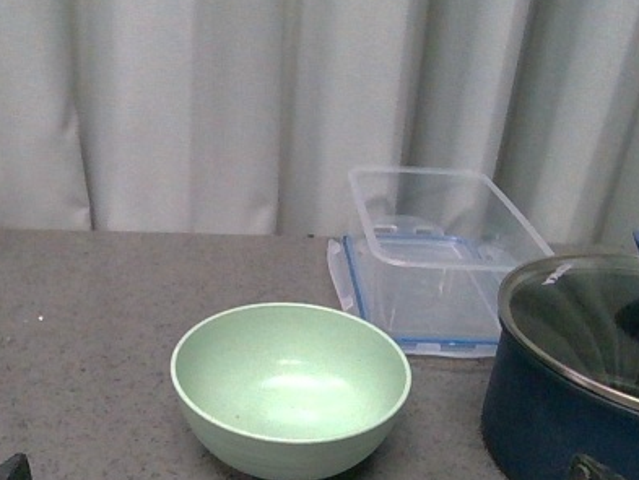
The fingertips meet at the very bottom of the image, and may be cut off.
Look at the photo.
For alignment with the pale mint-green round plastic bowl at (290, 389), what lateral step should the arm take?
From here, 1.2 in right.
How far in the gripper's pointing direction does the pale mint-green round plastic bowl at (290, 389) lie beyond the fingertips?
Still 11.0 in.
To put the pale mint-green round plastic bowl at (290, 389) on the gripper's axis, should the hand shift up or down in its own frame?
Shift down.
